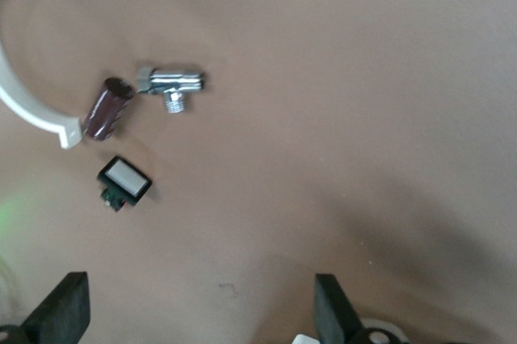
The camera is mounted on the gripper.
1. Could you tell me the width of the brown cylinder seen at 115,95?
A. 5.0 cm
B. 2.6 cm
B
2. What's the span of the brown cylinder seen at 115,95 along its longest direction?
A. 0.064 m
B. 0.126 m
A
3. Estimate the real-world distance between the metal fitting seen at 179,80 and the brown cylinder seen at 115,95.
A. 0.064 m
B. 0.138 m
A
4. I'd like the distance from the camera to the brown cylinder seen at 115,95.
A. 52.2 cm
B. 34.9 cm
B
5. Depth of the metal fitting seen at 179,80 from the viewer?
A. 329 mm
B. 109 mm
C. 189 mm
A
